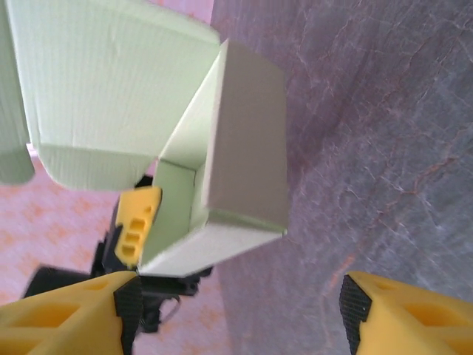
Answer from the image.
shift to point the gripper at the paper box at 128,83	left 0.070 meters and up 0.045 meters
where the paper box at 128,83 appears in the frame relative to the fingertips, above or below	above
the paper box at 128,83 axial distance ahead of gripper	0.119 meters
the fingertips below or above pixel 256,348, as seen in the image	above
